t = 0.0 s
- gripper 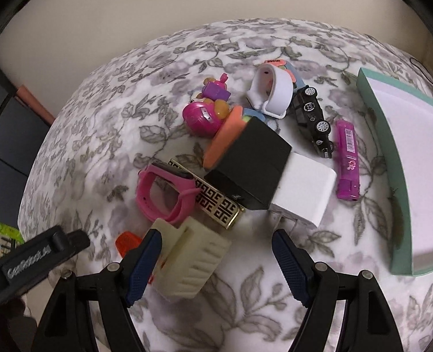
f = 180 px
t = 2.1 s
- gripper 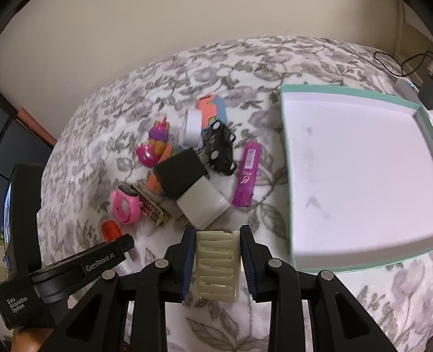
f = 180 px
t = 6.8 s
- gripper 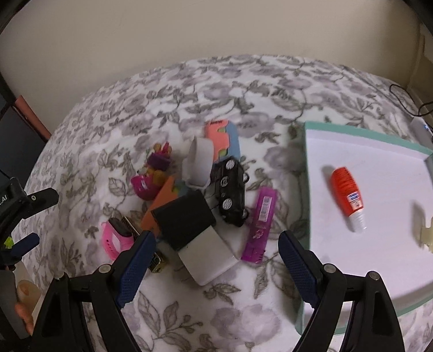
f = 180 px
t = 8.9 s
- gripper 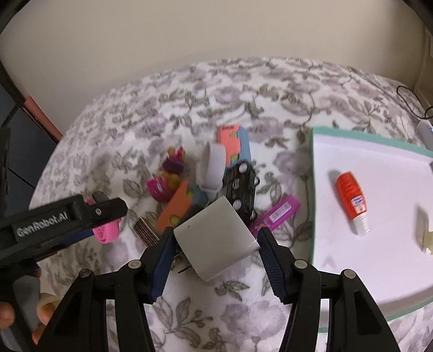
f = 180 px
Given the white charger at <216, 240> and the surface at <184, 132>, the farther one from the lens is the surface at <184, 132>.
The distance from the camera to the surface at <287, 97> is 27.6 cm.
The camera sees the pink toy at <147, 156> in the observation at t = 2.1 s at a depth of 22.4 cm.
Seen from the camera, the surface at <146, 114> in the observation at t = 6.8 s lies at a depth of 32.0 cm.
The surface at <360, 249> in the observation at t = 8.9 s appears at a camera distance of 13.3 cm.
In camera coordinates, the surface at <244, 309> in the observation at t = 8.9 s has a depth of 14.0 cm.
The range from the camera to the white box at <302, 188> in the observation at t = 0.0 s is 10.6 cm.
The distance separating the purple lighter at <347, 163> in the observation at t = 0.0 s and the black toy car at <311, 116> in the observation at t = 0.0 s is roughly 4.9 cm.
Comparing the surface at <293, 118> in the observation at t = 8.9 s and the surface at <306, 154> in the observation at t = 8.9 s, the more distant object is the surface at <293, 118> in the observation at t = 8.9 s.
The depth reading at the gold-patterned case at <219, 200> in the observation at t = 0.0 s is 12.8 cm.
